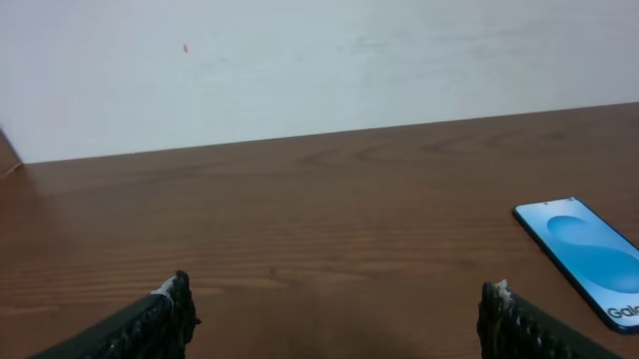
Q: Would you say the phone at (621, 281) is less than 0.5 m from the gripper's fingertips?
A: yes
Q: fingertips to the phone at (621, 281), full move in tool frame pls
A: 0.234 m to the right, 0.124 m down, 0.146 m forward
